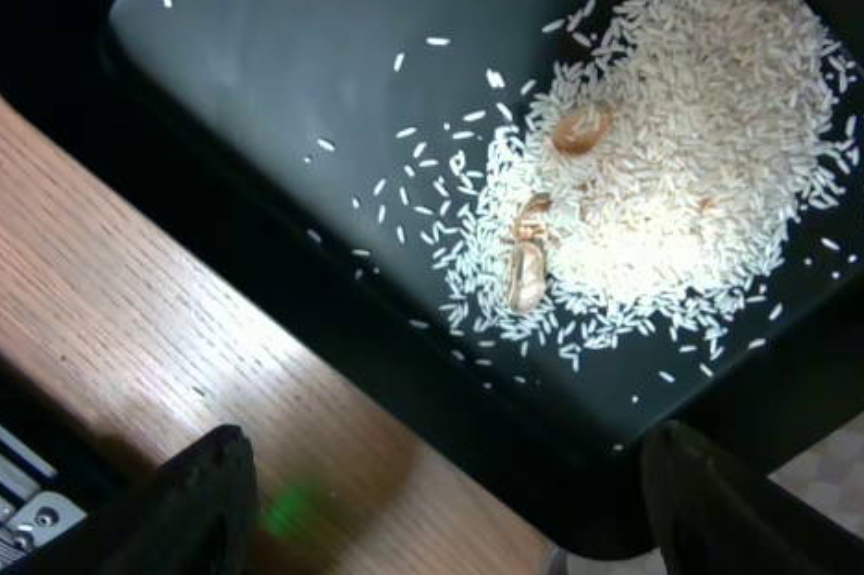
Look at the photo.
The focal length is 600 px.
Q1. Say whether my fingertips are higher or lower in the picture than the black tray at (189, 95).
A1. Lower.

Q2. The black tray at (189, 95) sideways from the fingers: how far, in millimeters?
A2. 87 mm left.

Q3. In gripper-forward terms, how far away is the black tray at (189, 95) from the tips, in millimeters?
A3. 136 mm.

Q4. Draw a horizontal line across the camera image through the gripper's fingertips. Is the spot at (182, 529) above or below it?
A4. Below.

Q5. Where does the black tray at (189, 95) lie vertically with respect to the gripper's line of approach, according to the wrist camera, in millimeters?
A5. 27 mm up.

